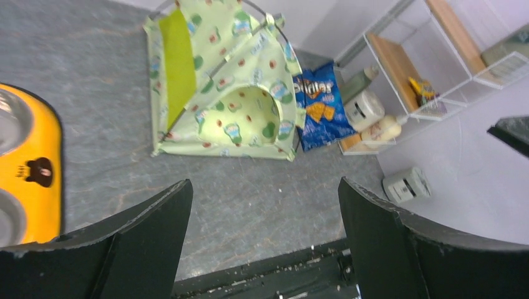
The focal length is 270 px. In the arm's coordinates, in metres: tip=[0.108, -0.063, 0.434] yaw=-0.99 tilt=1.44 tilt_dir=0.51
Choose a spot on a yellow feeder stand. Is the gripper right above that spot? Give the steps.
Yellow feeder stand: pixel (32, 184)
Where the gripper would land: (149, 271)
Error right in the image ≈ -0.200 m
Error up in the image ≈ 0.107 m
Image right, in the arm's axes = (cos(yaw), sin(yaw)) = (cos(-0.99), sin(-0.99)) = (0.549, -0.836)
Image up, in the arm's axes = (-sin(yaw), cos(yaw)) = (0.836, 0.549)
Move = error right × image right + error up × image up = -0.200 × (0.549, -0.836) + 0.107 × (0.836, 0.549) = (-0.020, 0.226) m
New position = tip + move = (0.108, -0.063) + (-0.020, 0.226) = (0.088, 0.163) m
Distance to move = √((-0.020)² + 0.226²) = 0.227 m
Lined up (within 0.02 m)? 0.227 ≥ 0.02, so no
